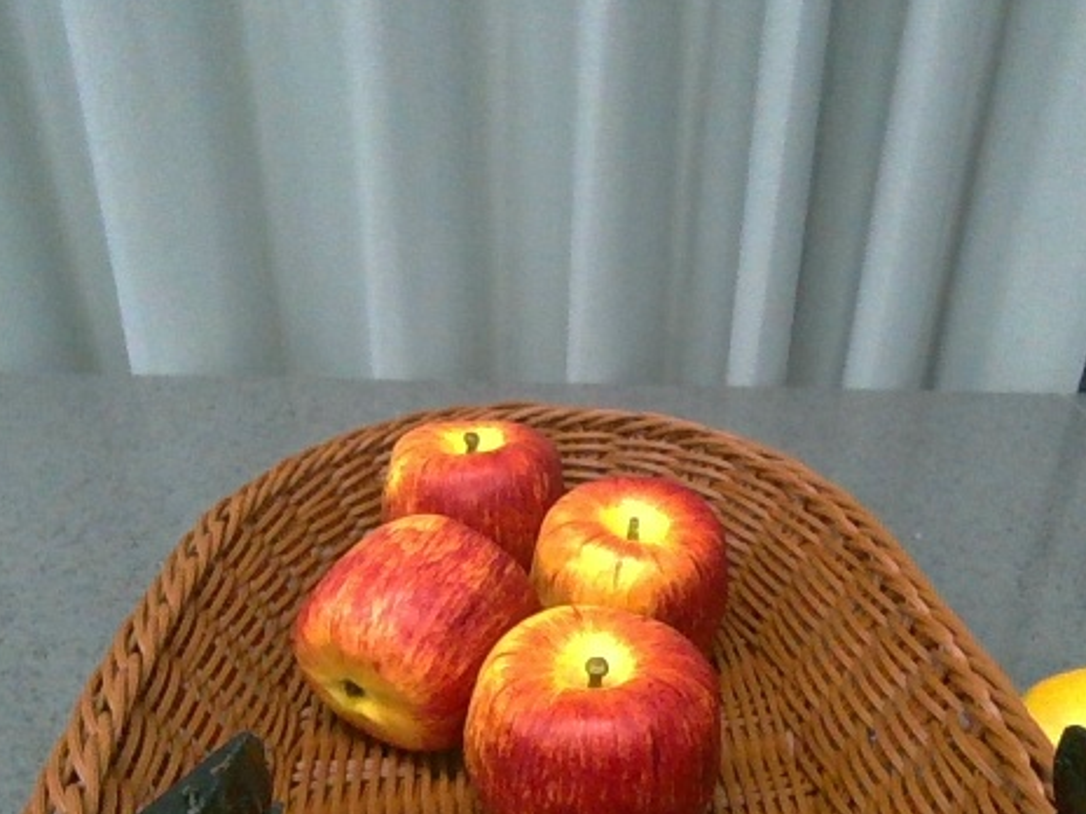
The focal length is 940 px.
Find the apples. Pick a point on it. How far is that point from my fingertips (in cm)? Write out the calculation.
Where the fingertips would meet: at (655, 716), depth ≈ 10.2 cm
Apples: at (593, 733), depth ≈ 22.6 cm
Forward = object depth - fingertip depth = 22.6 - 10.2 = 12.4 cm
Right of the fingertips ≈ -0.2 cm
Down from the fingertips ≈ 2.7 cm
Straight-line distance = sqrt(forward^2 + right^2 + down^2) = sqrt(12.4^2 + (-0.2)^2 + 2.7^2) = 12.7 cm
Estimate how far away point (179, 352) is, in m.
0.636
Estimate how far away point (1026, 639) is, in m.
0.378
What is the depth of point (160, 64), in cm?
55.6
